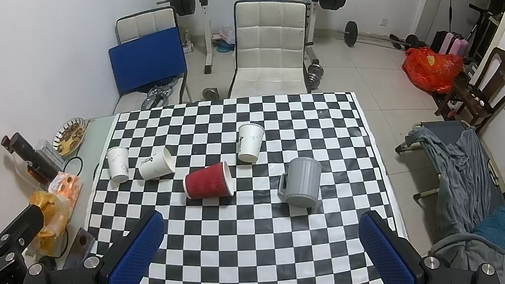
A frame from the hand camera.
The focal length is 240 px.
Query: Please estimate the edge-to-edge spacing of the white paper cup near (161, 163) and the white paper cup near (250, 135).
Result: 7 inches.
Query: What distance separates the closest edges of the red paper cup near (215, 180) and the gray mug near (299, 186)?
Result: 4 inches.
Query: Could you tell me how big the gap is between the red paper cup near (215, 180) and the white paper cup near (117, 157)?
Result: 7 inches.
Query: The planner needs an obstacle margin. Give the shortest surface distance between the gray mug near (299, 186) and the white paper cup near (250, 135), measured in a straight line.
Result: 3 inches.
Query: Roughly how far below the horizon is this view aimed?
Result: 54 deg.
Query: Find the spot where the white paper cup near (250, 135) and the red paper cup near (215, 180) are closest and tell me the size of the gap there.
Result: 2 inches.
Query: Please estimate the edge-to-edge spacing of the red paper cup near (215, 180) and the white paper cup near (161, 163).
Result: 3 inches.
